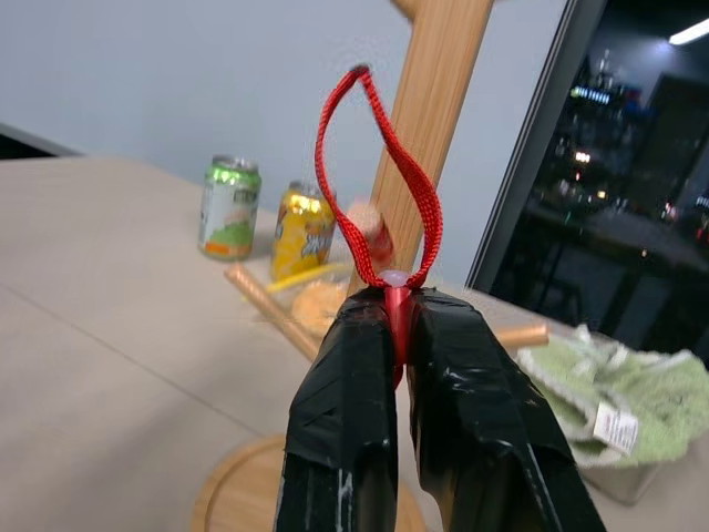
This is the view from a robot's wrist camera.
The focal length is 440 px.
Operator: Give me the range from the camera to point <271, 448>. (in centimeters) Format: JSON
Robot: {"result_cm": 25.2}
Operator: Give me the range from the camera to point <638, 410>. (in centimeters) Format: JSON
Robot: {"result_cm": 28.8}
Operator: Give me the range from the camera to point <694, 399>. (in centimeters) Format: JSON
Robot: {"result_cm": 33.0}
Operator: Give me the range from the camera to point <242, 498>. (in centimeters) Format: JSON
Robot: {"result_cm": 22.1}
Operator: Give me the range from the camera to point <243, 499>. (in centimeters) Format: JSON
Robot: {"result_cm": 22.1}
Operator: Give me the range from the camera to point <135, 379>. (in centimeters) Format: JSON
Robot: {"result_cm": 29.6}
